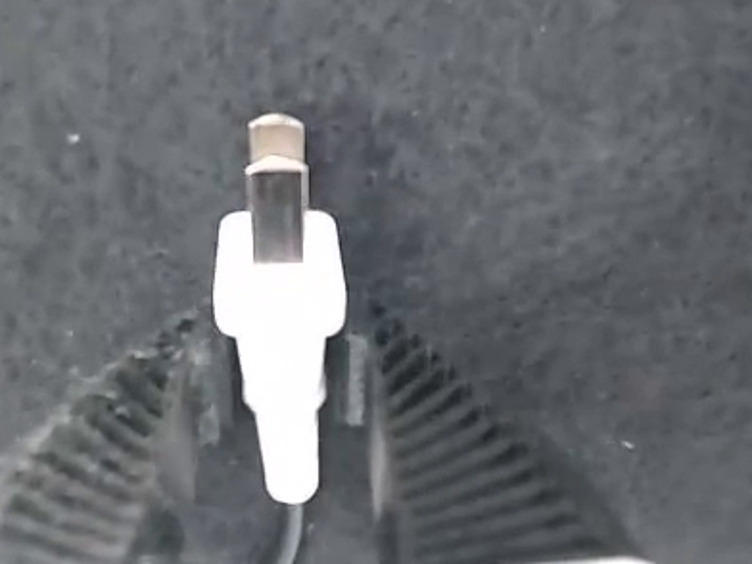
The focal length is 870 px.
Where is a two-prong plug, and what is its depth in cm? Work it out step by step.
Location: (277, 286)
Endpoints: (213, 308), (346, 308)
Size in the image = 346 - 213 = 133 px
Physical size: about 1.6 cm
Depth = focal length * physical size / size in the image = 870 * 1.6 / 133 = 10.5 cm
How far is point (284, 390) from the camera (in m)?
0.106
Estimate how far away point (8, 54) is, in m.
0.105
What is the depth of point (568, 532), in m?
0.083
